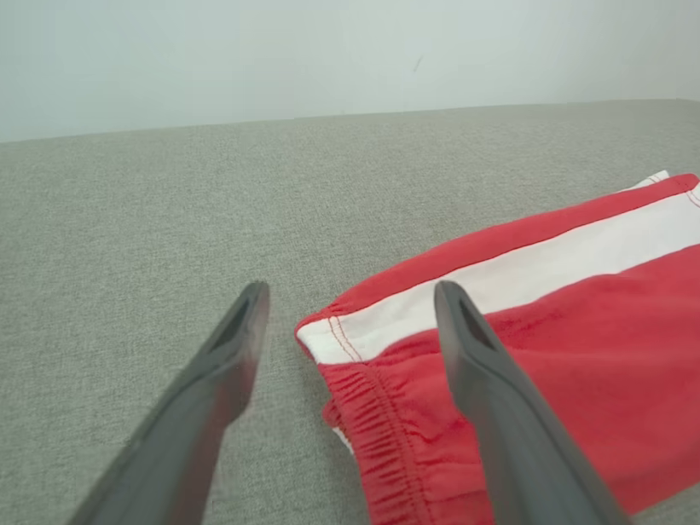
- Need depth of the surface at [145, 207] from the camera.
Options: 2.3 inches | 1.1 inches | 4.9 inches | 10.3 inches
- 10.3 inches
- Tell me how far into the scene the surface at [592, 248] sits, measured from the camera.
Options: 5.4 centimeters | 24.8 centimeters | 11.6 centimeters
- 24.8 centimeters
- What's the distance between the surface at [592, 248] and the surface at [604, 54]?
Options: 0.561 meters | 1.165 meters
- 0.561 meters
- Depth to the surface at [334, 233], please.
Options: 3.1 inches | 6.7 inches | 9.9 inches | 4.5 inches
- 9.9 inches
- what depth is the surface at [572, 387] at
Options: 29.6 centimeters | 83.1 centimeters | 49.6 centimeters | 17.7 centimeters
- 17.7 centimeters
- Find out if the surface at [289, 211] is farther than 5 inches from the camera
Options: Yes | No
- Yes
